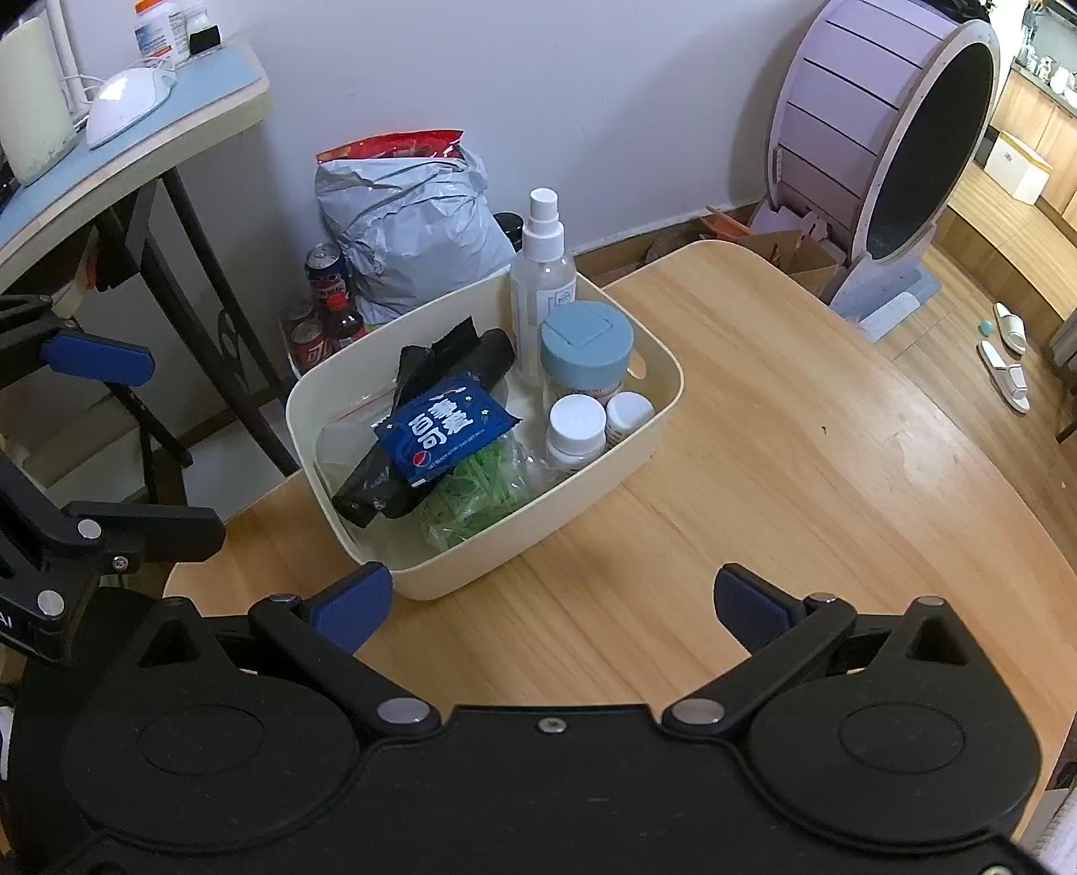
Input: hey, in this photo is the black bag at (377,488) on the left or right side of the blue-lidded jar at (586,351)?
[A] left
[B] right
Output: [A]
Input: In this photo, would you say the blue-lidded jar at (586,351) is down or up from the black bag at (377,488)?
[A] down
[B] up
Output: [B]
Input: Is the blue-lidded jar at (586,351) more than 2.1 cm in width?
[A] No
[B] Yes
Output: [B]
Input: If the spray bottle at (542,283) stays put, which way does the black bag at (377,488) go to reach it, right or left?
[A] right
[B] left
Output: [A]
